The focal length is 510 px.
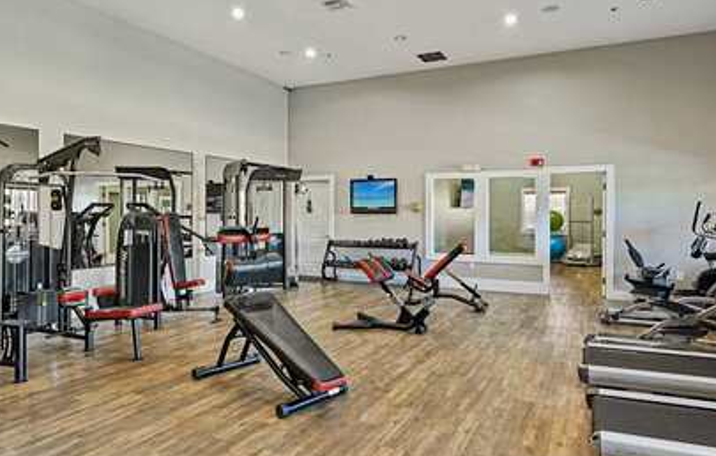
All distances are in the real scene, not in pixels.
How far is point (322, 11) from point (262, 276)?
418cm

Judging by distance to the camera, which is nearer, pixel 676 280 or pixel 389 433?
pixel 389 433

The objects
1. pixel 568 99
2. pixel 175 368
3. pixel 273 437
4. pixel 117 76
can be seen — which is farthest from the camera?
pixel 568 99

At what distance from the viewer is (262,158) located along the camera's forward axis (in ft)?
31.7

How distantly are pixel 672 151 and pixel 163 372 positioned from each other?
745 centimetres

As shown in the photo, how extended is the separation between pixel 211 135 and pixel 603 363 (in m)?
6.83

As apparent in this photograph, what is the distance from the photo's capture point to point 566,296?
8087 mm

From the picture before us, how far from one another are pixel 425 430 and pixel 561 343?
2572 mm

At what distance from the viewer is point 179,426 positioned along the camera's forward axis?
3.17 meters

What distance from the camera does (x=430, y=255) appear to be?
9.30 m

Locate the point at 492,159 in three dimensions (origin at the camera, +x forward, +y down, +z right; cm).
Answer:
(871, -118, 233)

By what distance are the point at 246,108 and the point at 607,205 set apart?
6.33 meters

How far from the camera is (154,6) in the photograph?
21.1 ft

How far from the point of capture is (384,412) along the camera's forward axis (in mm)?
3355

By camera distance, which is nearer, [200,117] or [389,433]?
[389,433]

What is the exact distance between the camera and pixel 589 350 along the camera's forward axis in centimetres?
398

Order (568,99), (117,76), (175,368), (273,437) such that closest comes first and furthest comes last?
(273,437) < (175,368) < (117,76) < (568,99)

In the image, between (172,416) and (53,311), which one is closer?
(172,416)

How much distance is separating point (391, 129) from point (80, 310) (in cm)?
614

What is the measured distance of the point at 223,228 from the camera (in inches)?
271

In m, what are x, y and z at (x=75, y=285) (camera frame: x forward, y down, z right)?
(6.57, 0.71, -3.53)

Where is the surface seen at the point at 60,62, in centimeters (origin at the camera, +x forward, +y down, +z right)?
(619, -197, -351)

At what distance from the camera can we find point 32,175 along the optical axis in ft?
19.3
